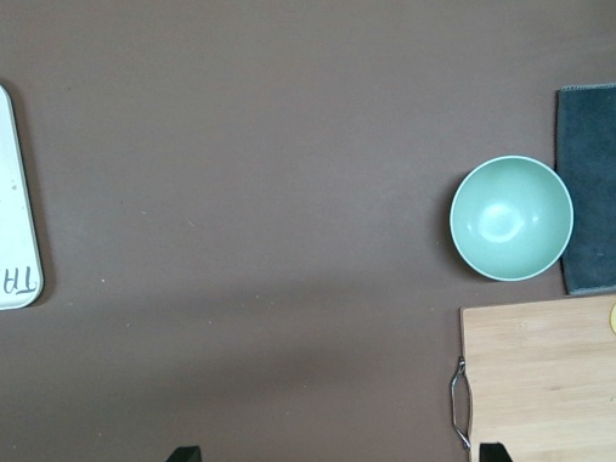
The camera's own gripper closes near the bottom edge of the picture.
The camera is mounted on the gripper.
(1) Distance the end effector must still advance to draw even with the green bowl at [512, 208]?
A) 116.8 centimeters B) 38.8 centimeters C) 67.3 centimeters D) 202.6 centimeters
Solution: B
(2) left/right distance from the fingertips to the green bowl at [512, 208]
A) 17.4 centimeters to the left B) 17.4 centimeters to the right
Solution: B
